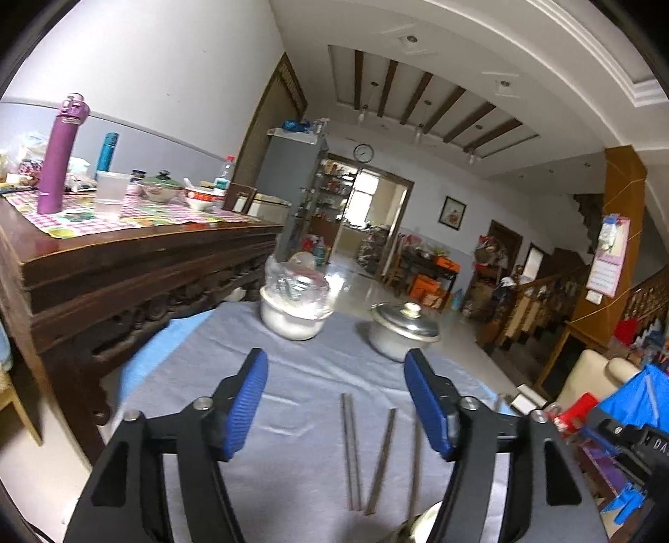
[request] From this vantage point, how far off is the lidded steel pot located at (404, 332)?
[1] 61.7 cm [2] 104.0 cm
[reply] 1
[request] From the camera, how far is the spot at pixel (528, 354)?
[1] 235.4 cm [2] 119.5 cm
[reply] 1
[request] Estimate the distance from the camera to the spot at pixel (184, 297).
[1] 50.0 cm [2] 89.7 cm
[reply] 1
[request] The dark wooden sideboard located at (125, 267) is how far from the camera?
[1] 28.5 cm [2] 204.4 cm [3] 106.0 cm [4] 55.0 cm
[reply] 1
